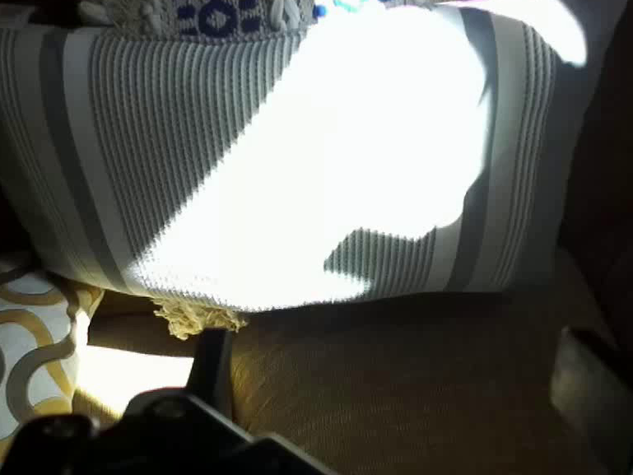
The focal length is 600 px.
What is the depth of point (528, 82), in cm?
52.0
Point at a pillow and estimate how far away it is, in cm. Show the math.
Position in the image: (324, 164)
Endpoints: (267, 37), (281, 307)
Apparent span = √((281 − 267)² + (307 − 37)²) = 270 px
Real span ≈ 26.7 cm
Depth = focal length × real span / apparent span = 600 × 26.7 / 270 = 59.3 cm
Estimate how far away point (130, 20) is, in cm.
54.0
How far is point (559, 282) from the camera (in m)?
0.860
